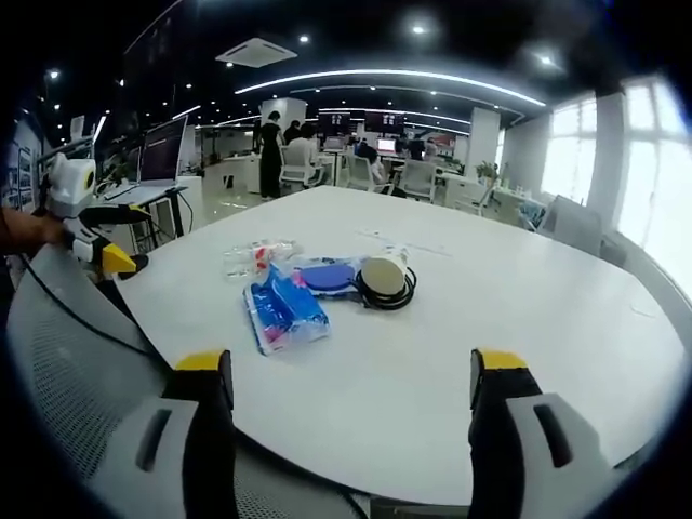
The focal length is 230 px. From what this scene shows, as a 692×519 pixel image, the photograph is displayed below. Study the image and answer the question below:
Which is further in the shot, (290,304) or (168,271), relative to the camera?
(168,271)

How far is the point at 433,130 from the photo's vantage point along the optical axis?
16.457 ft

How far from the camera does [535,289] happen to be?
432 mm

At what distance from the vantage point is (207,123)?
15.619 ft

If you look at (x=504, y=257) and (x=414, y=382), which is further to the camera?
(x=504, y=257)

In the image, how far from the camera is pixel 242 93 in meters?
4.437

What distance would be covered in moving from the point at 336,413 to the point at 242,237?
52.2 centimetres

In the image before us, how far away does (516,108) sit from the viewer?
11.055 ft

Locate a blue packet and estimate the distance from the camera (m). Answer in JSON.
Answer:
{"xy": [283, 311], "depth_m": 0.292}

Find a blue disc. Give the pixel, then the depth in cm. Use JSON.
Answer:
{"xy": [328, 276], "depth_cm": 42.3}

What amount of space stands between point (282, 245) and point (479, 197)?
3.043m

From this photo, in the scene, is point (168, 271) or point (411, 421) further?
point (168, 271)

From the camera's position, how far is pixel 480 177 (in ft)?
9.799

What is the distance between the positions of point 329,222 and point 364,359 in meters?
0.523

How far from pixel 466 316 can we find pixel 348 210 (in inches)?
24.70

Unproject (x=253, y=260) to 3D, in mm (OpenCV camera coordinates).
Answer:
(-183, 9, 409)

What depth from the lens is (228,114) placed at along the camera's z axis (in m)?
4.927

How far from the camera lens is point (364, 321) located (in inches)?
13.22

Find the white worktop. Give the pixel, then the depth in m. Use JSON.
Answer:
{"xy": [519, 324], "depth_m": 0.323}

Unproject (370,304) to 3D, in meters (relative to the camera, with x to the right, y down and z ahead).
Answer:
(0.034, 0.080, 0.369)
